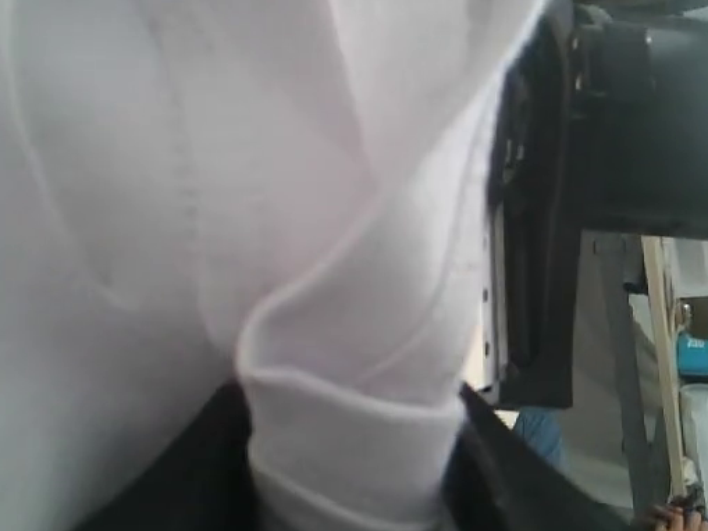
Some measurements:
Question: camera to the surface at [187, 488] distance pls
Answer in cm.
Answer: Roughly 8.3 cm

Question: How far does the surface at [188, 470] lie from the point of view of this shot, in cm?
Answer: Roughly 8.7 cm

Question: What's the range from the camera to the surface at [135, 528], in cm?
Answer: Roughly 7.4 cm

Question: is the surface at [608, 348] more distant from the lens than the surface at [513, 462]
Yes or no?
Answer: Yes

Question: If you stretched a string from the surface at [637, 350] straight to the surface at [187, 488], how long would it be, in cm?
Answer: Roughly 222.5 cm

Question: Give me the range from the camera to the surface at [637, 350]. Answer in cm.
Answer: Roughly 211.5 cm

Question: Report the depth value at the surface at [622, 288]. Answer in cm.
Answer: Roughly 209.6 cm

